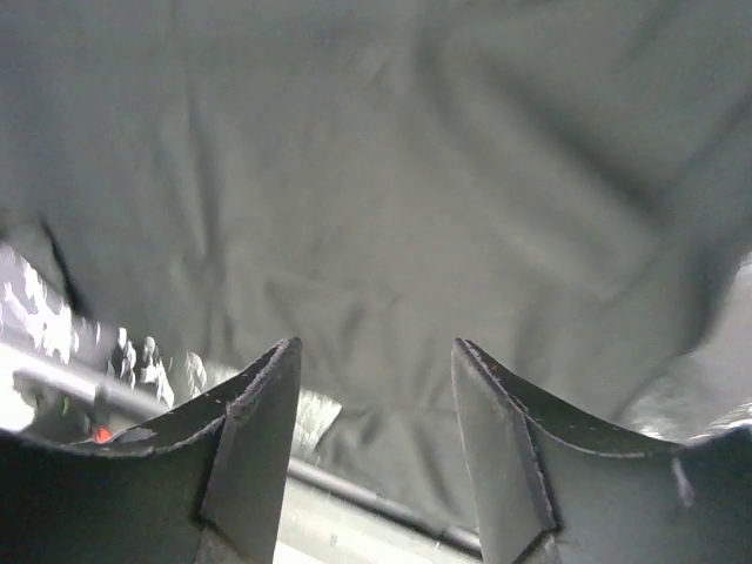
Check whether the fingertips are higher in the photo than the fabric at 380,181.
No.
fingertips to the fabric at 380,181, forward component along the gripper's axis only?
13.8 cm.
